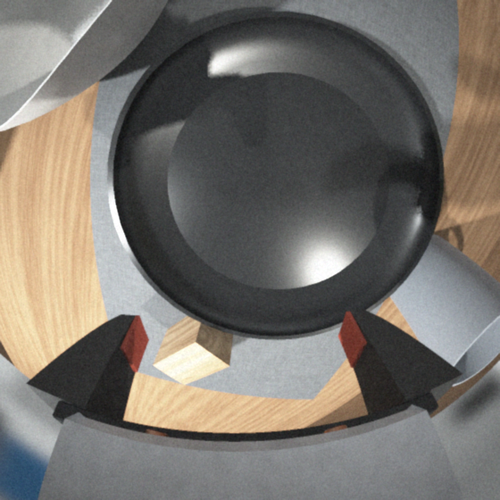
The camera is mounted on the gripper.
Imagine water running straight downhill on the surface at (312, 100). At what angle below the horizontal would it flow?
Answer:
0 degrees.
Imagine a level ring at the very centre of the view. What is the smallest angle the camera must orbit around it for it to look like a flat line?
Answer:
64 degrees.
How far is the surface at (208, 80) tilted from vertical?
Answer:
63 degrees.
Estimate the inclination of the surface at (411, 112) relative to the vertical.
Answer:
44 degrees.
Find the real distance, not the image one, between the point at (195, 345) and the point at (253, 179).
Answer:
13.5 cm.
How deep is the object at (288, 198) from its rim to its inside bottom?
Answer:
2.6 cm.
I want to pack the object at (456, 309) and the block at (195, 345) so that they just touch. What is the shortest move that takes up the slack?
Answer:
16.1 cm.
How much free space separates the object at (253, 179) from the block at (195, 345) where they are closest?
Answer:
0.6 cm.
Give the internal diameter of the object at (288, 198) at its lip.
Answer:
23.3 cm.
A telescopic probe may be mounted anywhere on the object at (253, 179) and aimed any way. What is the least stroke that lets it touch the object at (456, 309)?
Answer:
0.6 cm.
